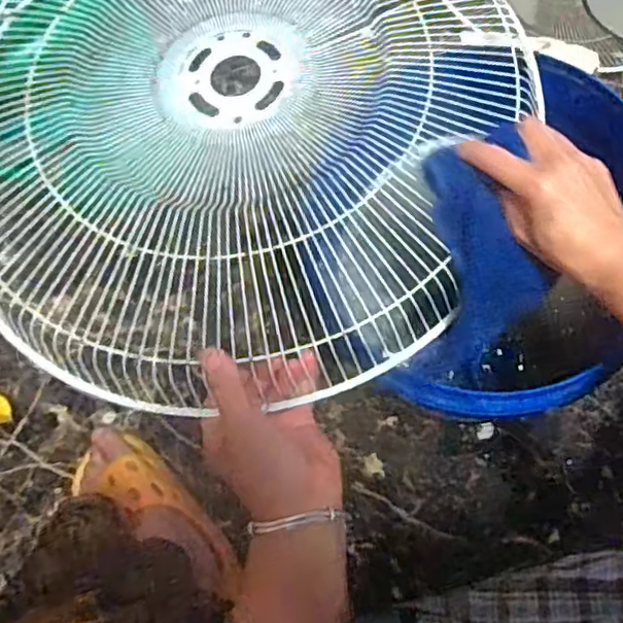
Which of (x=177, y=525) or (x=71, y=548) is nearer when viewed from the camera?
(x=71, y=548)

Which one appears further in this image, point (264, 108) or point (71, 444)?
point (71, 444)

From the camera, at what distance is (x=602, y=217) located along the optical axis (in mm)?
383

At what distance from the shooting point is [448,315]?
46.3cm

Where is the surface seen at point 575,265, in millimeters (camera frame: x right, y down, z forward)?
(166, -28, 385)

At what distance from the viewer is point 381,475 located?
815 millimetres

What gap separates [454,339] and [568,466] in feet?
1.33

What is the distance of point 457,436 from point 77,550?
1.390ft

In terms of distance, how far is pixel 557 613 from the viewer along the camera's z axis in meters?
0.45

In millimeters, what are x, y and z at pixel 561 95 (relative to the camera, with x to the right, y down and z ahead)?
(219, -189, 518)

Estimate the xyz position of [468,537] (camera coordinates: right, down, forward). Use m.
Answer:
(0.190, 0.263, 0.792)

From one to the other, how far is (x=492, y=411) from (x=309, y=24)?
0.33 meters

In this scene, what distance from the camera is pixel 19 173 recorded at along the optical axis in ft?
1.60

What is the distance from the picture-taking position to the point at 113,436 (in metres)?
0.86

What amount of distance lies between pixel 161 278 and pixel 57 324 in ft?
0.24

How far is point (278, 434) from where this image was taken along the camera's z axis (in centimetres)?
42.7

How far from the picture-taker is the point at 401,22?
476 mm

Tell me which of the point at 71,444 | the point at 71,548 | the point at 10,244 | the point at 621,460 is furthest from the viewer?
the point at 71,444

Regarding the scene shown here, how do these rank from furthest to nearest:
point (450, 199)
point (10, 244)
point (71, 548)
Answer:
point (71, 548)
point (10, 244)
point (450, 199)

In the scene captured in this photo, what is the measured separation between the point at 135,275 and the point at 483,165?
0.801ft

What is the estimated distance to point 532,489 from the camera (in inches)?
30.91

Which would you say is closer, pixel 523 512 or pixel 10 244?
pixel 10 244

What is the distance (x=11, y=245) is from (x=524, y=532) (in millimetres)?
628
